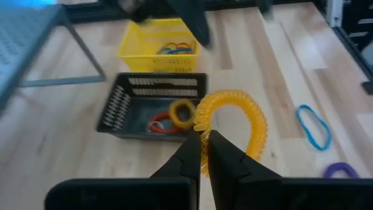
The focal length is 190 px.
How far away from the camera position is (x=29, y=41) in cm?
22.6

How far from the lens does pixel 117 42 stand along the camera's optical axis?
1.512 ft

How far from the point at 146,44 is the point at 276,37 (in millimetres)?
295

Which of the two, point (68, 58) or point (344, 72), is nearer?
point (344, 72)

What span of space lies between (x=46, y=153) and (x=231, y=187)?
0.357 metres

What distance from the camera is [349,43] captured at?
386 mm

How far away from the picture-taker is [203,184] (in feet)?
0.865

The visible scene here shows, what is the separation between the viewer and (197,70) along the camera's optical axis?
1.257ft

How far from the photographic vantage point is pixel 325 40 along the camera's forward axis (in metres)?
0.396

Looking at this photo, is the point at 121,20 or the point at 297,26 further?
the point at 121,20

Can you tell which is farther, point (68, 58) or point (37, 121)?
point (68, 58)

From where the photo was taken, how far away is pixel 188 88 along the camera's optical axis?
32.5 cm

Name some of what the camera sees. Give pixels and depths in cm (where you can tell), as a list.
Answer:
- black bin [151, 107]: 34.1 cm
- yellow bin [157, 43]: 43.5 cm
- ring [203, 133]

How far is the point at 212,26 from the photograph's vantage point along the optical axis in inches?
18.12

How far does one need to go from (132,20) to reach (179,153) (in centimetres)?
16.1

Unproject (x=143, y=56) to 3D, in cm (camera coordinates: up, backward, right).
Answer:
(9.1, -33.8, -8.0)

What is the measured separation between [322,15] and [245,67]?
0.260 m

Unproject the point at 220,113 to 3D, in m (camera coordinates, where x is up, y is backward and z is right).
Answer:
(-0.012, -0.323, 0.056)
